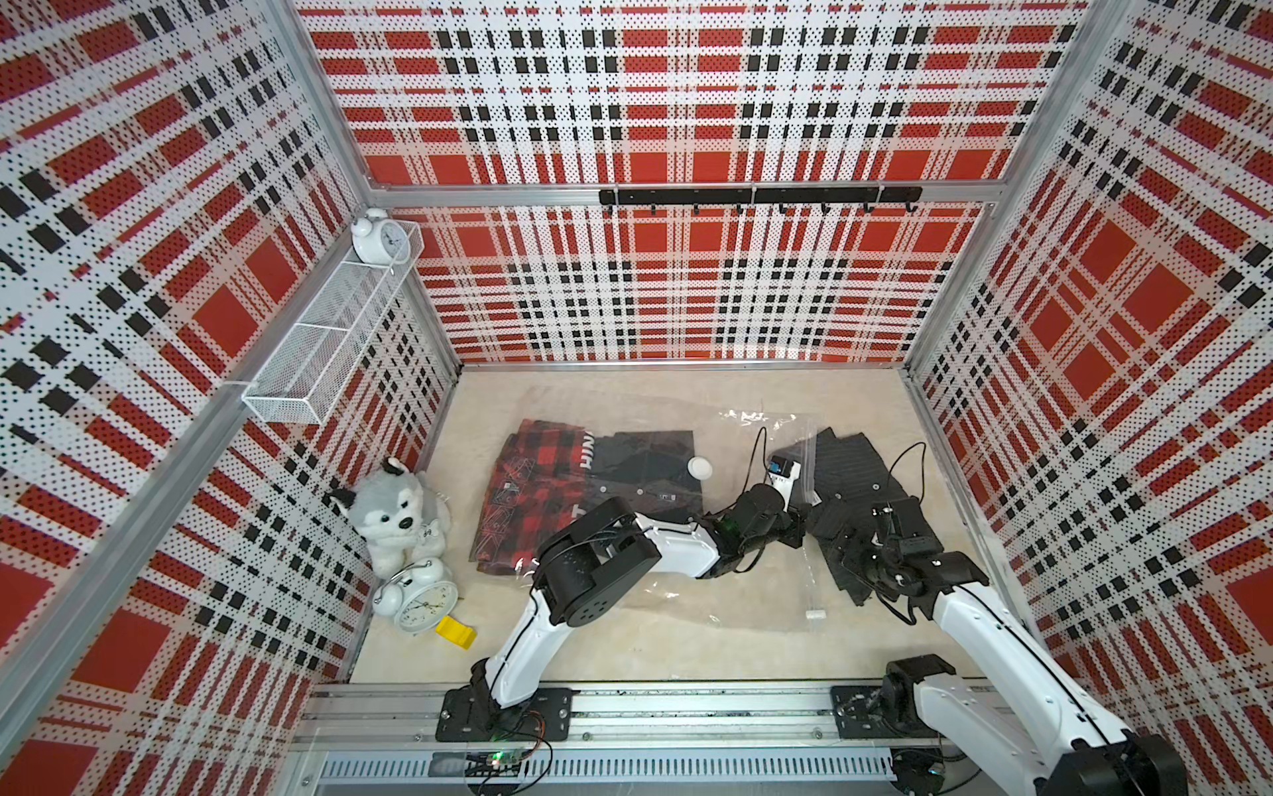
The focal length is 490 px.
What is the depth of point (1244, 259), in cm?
56.3
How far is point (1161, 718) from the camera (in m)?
0.660
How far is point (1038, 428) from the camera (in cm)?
87.2
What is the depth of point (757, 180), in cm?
91.9
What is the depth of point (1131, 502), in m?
0.702
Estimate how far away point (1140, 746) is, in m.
0.402
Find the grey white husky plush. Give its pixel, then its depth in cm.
(401, 520), 78.4 cm
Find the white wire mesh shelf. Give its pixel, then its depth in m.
(300, 383), 0.693 m
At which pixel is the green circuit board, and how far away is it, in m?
(506, 759), 0.706 m
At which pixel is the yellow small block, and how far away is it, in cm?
(464, 636), 80.8 cm
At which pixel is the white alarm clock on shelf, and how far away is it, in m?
(376, 238), 0.810 m
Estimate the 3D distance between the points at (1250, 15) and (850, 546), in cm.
79.2
